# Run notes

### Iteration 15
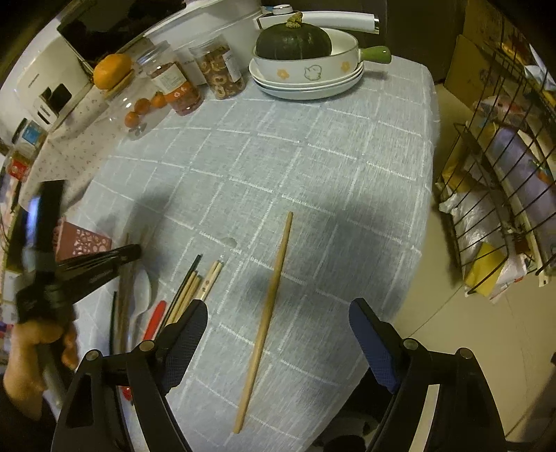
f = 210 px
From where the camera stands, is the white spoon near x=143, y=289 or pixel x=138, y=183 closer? the white spoon near x=143, y=289
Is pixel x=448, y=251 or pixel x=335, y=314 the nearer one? pixel x=335, y=314
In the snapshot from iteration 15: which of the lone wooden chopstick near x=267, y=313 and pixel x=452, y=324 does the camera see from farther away pixel x=452, y=324
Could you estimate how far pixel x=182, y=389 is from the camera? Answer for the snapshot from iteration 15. 18.5 centimeters

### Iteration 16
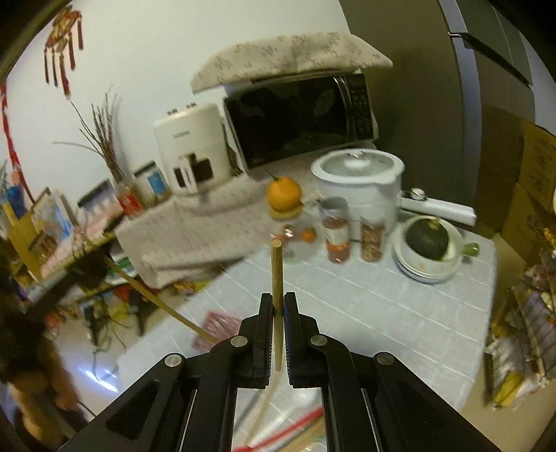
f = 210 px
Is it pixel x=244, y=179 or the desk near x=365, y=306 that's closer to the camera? the desk near x=365, y=306
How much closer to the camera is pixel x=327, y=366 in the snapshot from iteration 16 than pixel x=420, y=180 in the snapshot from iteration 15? 12.2 centimeters
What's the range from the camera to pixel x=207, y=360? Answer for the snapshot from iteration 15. 18.9 centimeters
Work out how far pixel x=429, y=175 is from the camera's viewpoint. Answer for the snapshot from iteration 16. 61.6 centimeters
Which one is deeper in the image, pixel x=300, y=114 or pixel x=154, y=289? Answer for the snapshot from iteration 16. pixel x=154, y=289
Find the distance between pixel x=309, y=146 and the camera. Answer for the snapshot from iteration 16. 60.2 centimeters
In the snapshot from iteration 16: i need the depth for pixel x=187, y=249 74.5 centimeters
